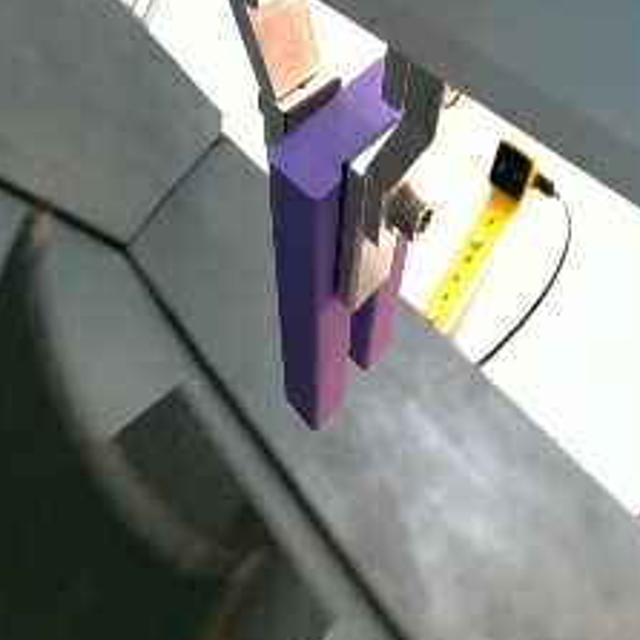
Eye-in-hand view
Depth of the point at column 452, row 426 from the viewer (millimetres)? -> Roughly 377 millimetres.
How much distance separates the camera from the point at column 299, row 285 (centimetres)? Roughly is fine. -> Somewhere near 13 centimetres.
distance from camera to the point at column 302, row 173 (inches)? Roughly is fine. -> Looks like 4 inches.
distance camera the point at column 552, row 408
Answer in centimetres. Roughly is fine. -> It's 47 centimetres away.
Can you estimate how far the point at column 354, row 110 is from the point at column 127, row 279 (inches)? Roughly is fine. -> About 14 inches, straight-line.
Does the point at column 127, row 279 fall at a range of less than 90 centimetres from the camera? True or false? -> True.
